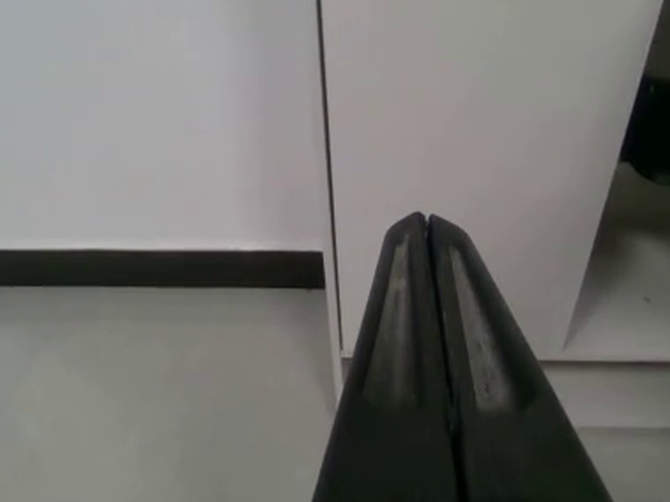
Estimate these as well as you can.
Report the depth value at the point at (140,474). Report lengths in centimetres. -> 61.3 cm.
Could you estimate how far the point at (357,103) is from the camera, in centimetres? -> 40.4 cm.
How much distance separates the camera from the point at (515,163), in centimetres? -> 42.8 cm.
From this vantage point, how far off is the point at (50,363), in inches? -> 28.8 in.
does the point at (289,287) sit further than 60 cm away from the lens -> Yes.
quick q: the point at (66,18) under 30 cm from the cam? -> No.
